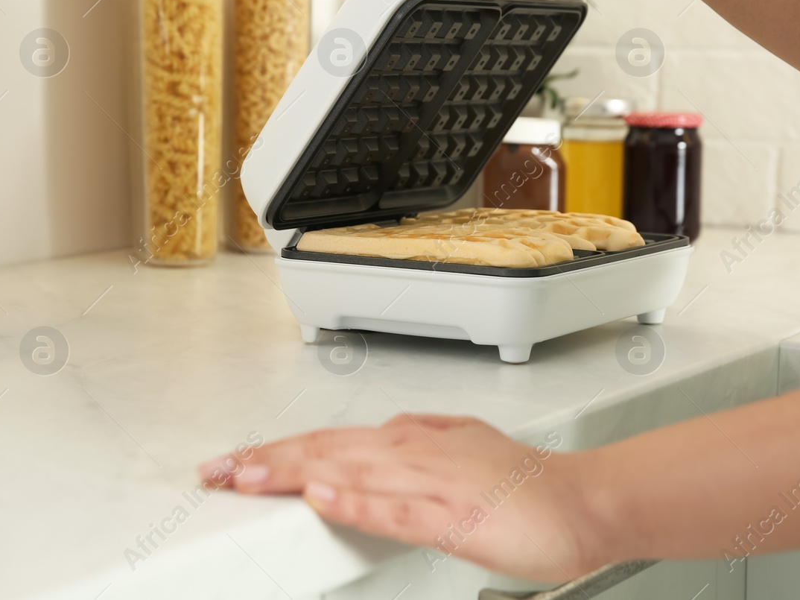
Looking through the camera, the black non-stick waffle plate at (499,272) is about 105 cm away.
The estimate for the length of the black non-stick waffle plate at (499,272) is 25 cm.
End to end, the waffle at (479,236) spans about 22 cm.
